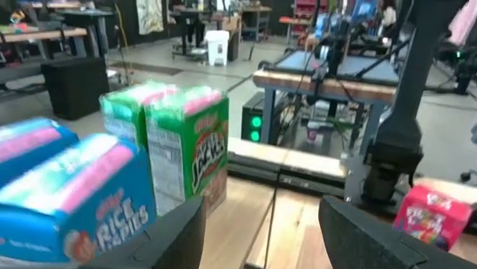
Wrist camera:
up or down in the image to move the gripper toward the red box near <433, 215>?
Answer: down
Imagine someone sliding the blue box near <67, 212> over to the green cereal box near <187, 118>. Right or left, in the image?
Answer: right
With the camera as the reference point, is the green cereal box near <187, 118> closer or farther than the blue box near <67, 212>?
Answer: farther
